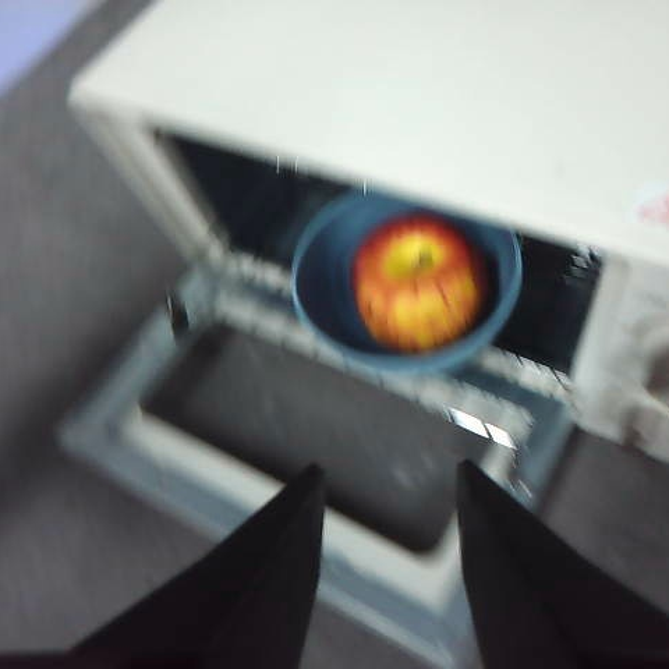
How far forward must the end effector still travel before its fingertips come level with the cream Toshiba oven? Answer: 0.155 m
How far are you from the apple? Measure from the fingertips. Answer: 0.199 m
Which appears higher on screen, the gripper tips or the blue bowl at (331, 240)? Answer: the blue bowl at (331, 240)
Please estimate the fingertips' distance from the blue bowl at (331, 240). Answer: 0.237 m
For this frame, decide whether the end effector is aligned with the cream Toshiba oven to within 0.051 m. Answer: no
